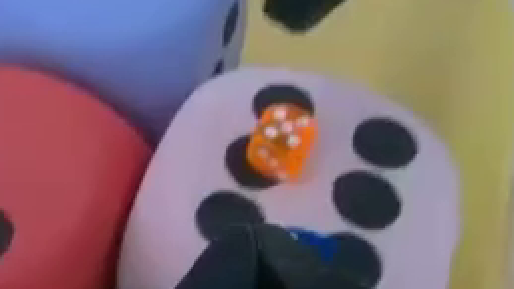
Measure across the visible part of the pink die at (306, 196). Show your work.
Physical size ≈ 8.4 cm
Endpoints: (136, 200), (457, 193)
Size in the image = √((457 - 136)² + (200 - 193)²) = 321 px
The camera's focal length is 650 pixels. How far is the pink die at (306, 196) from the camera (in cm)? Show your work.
Depth = focal length · physical size / size in the image = 650 · 8.4 / 321 = 17.0 cm
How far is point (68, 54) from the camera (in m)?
0.192
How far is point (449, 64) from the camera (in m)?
0.297
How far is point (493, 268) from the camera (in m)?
0.238
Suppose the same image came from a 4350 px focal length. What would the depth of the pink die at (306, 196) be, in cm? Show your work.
Depth = focal length · physical size / size in the image = 4350 · 8.4 / 321 = 113.8 cm
